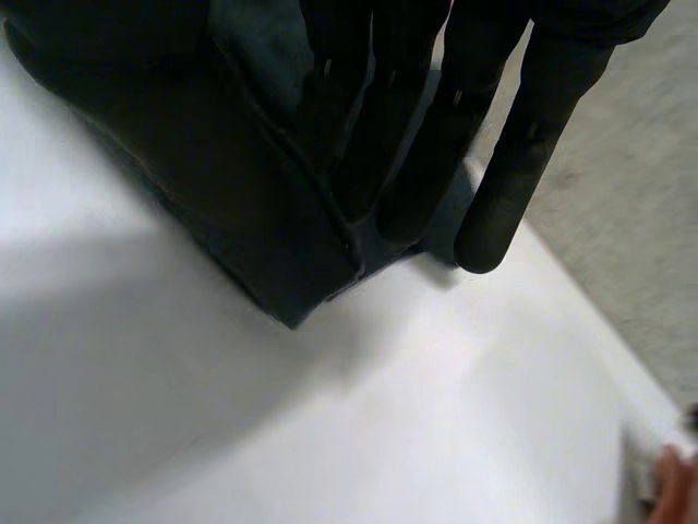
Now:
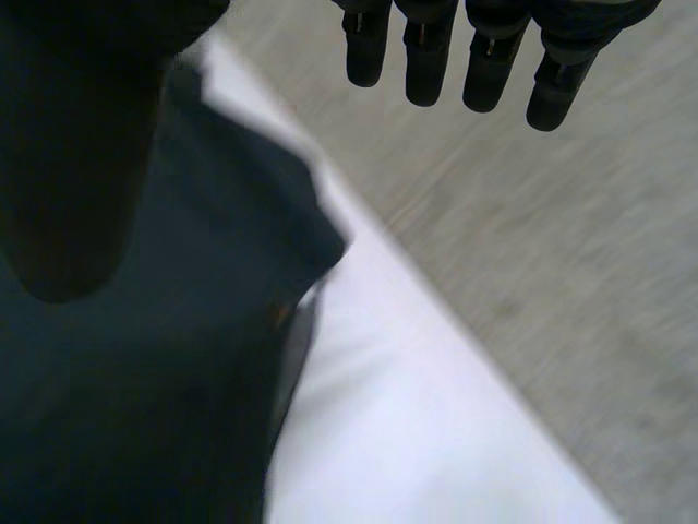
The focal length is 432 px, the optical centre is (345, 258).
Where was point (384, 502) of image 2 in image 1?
[470, 309]
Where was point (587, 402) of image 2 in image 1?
[643, 274]
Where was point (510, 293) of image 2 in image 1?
[568, 161]
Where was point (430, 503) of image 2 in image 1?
[511, 323]
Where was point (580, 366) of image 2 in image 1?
[640, 236]
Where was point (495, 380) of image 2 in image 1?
[546, 252]
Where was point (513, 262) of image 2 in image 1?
[574, 127]
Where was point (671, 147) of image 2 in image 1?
out of view
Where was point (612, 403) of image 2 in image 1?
[672, 273]
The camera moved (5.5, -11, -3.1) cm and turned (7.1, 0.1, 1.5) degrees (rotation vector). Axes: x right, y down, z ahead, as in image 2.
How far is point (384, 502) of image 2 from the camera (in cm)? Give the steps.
Same point in image 1: (470, 309)
Lens distortion: small
Corrected for the turn = (470, 309) rotated by (-7.1, -0.1, -1.5) degrees = (474, 361)
Parallax in y = 361 − 502 = -141 px
Pixels from centre = 361 − 258 = 103 px
Depth = (focal length × move down − pixels from centre × move ahead) ÷ parallax = (432 × (-11) − 103 × (-3.1)) ÷ (-141) = (-4752 − (-319.3)) ÷ (-141) = -4432.7 ÷ (-141) = 31.4 cm
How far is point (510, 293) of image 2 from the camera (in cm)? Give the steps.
Same point in image 1: (568, 161)
Lens distortion: small
Corrected for the turn = (568, 161) rotated by (-7.1, -0.1, -1.5) degrees = (561, 210)
Parallax in y = 210 − 293 = -83 px
Pixels from centre = 210 − 258 = -48 px
Depth = (focal length × move down − pixels from centre × move ahead) ÷ parallax = (432 × (-11) − (-48) × (-3.1)) ÷ (-83) = (-4752 − 148.8) ÷ (-83) = -4900.8 ÷ (-83) = 59.0 cm
